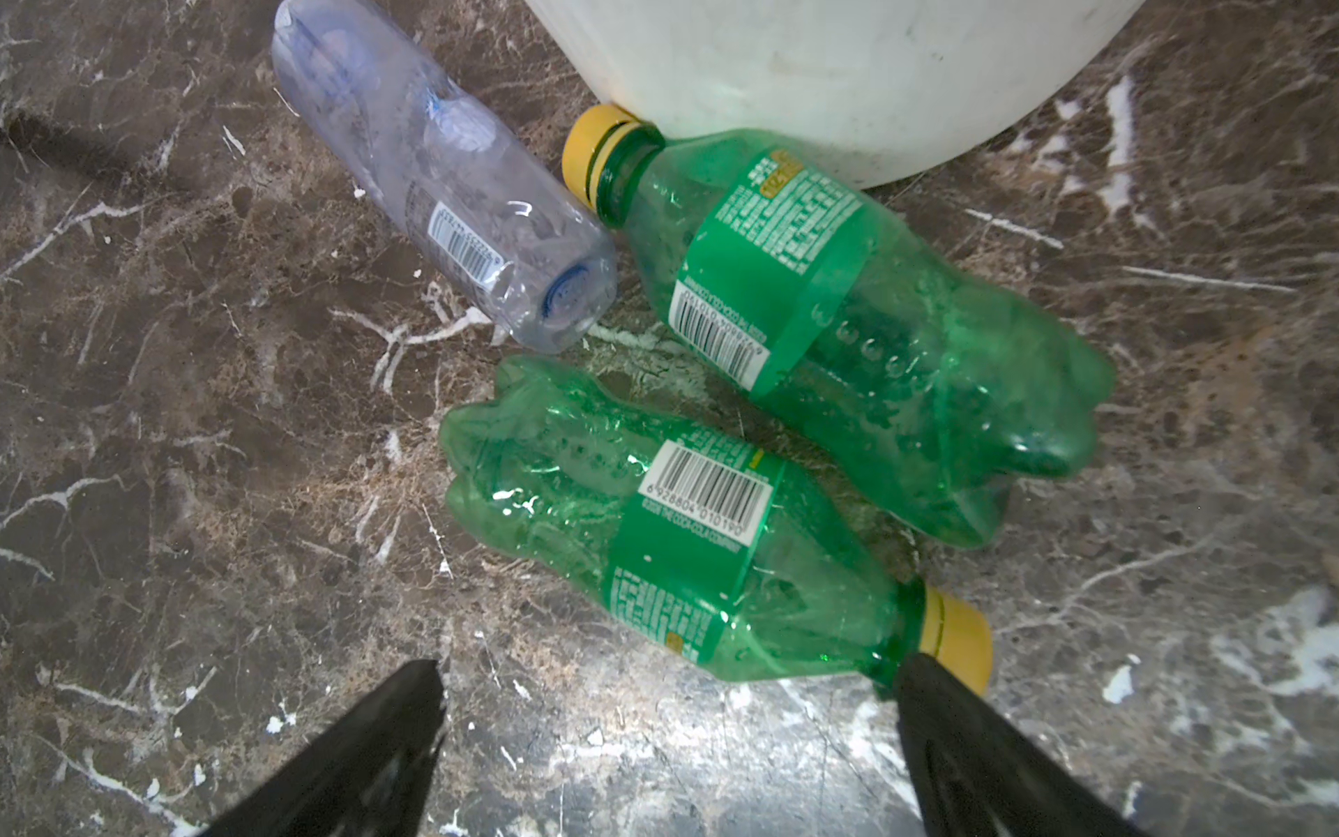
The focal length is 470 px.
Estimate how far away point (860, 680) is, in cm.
15.8
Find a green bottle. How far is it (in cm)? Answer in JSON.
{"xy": [941, 385], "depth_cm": 10.6}
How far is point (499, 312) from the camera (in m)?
0.150
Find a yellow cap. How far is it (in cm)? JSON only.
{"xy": [607, 123], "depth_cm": 14.7}
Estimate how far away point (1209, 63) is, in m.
0.139
